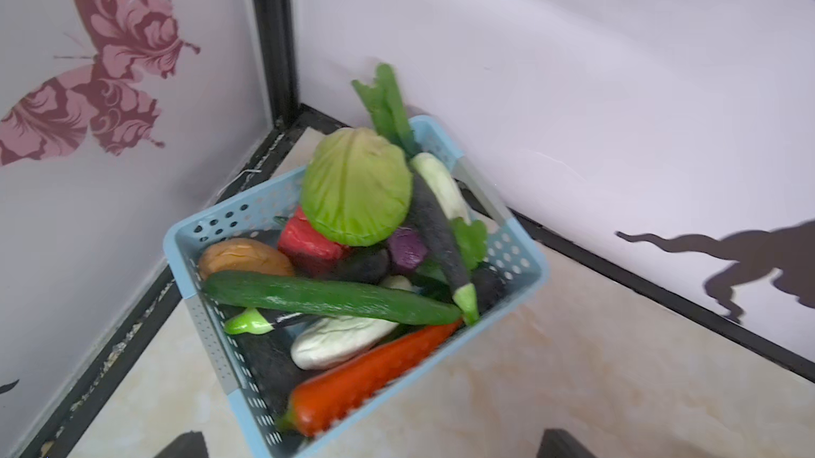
(1) nearer the camera? the blue basket located at column 244, row 214 or the green cabbage located at column 355, row 196
Solution: the green cabbage
(2) How wide does the hand have to open to take the green cabbage located at column 355, row 196? Roughly is fine.
Solution: approx. 94 mm
